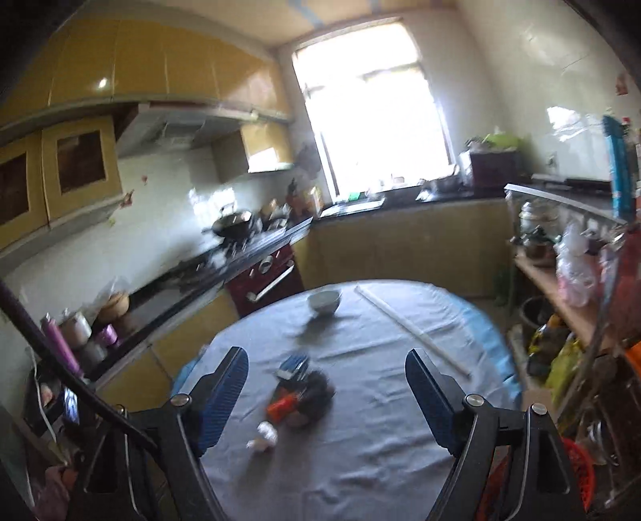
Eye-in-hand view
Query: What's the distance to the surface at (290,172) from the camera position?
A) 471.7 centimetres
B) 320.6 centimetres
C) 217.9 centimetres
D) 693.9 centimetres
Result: C
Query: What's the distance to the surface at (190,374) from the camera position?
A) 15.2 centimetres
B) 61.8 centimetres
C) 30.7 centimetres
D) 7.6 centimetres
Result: B
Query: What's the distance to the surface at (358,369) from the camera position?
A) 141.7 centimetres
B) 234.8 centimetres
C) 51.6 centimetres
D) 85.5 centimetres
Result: C
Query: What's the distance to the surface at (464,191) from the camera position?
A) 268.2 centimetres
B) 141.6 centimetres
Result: B
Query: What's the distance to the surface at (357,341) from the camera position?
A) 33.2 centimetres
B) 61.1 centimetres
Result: B
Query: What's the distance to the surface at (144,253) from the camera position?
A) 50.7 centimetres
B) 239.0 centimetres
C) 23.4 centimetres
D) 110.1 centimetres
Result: D
